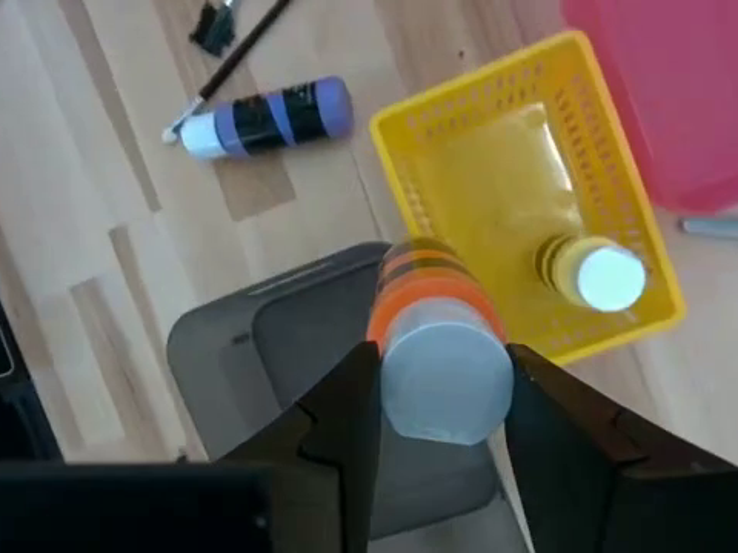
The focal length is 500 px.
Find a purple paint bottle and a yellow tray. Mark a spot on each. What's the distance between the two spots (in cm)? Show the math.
Purple paint bottle: pixel (300, 114), depth ≈ 28.4 cm
Yellow tray: pixel (503, 146), depth ≈ 30.0 cm
Gap in the image plane ≈ 12.0 cm
Depth gap = 30.0 - 28.4 = 1.6 cm
Total distance = √(gap in the image plane² + depth gap²) = √(12.0² + 1.6²) = 12.1 cm
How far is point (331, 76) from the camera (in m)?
0.31
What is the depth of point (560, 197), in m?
0.30
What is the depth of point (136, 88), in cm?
32.7
